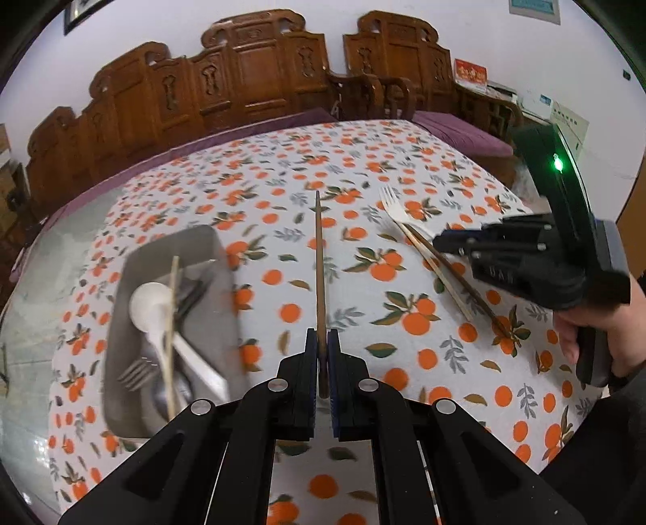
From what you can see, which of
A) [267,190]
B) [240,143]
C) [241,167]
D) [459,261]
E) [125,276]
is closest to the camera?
[125,276]

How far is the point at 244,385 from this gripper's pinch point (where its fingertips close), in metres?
0.103

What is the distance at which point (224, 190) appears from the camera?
39.1 cm

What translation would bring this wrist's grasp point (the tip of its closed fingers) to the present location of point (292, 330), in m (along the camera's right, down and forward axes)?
(-0.027, 0.016, 0.091)

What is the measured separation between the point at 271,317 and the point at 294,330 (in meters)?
0.027

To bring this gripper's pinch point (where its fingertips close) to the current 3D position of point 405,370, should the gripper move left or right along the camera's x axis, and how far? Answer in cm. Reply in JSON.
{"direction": "right", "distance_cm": 7.0}

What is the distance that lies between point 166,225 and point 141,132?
1092 mm

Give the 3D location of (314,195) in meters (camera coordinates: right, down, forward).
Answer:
(-0.012, -0.118, 0.357)

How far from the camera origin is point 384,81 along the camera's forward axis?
2.295 ft

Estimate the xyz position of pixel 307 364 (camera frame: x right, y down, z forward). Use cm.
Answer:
(-0.6, 3.7, 9.9)

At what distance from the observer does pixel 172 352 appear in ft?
0.600

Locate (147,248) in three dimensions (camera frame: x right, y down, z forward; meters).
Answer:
(-0.202, -0.031, 0.235)

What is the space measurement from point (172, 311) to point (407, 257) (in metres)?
0.257

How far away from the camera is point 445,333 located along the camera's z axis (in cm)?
20.9

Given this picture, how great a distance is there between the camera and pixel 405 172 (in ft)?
1.314

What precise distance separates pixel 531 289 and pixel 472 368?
0.354 feet

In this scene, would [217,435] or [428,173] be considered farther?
[428,173]

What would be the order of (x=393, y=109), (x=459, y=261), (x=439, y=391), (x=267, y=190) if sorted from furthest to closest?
1. (x=393, y=109)
2. (x=267, y=190)
3. (x=459, y=261)
4. (x=439, y=391)

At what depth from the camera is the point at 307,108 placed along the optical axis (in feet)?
3.450

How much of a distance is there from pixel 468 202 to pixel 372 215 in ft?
0.579

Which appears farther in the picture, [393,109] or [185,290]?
[393,109]

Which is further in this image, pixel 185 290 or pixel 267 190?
pixel 267 190

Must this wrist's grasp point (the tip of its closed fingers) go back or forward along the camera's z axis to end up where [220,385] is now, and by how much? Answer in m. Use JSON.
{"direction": "forward", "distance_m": 0.041}

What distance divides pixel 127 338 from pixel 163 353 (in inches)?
2.18

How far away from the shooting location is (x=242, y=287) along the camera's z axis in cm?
25.5

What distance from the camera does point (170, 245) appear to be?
0.247 metres

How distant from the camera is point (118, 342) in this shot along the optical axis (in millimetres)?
170
